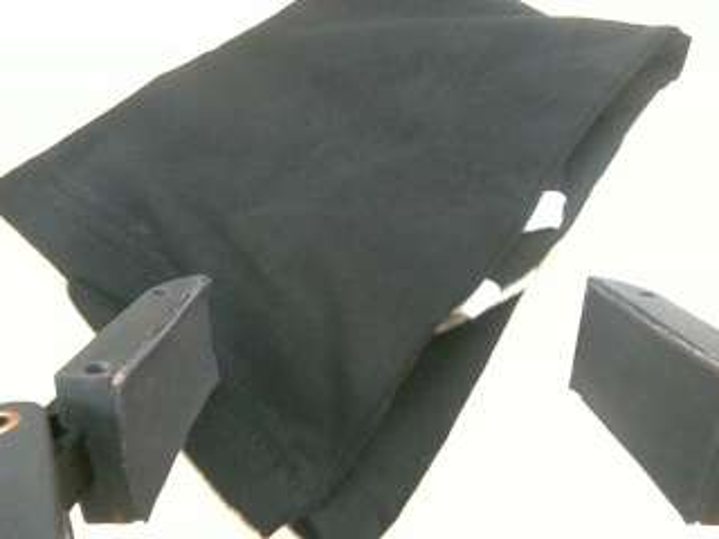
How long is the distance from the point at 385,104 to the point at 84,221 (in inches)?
4.62

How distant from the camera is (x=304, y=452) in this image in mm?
121

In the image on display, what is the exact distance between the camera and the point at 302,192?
0.544ft

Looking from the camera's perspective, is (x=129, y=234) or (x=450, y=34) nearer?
(x=129, y=234)

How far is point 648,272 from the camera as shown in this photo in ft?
0.52

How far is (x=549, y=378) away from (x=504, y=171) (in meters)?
0.06

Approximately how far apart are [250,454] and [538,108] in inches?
5.57

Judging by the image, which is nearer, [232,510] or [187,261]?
[232,510]

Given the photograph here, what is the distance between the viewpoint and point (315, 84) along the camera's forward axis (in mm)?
200

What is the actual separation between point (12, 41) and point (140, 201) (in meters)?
0.17

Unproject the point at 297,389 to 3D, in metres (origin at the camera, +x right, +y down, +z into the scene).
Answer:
(-0.016, 0.032, 0.129)

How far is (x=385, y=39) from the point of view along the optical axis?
0.20 metres

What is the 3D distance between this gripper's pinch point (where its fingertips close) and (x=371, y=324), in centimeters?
2.2

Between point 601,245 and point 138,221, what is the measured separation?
6.19 inches

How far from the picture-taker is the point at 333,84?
19.9cm

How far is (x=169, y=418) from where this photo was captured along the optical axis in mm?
76

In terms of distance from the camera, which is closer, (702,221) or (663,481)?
(663,481)

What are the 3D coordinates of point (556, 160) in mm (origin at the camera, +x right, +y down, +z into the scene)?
(61, -34, 153)

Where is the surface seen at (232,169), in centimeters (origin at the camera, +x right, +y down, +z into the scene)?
(-4.6, -3.6, 17.6)

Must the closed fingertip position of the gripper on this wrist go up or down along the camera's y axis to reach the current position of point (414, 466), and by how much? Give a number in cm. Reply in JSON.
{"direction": "down", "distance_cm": 4.4}

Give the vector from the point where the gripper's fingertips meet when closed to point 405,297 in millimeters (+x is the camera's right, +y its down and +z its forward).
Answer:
(6, 1, 23)

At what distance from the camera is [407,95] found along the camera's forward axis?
186 mm

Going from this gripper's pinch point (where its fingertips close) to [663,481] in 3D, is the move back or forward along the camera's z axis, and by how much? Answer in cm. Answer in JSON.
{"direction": "back", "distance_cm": 3.8}

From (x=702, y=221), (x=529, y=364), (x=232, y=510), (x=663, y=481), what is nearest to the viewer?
(x=663, y=481)

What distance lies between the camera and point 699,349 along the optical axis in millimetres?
68

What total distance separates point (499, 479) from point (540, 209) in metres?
0.08

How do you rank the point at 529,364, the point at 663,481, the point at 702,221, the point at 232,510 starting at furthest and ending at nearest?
the point at 702,221, the point at 529,364, the point at 232,510, the point at 663,481
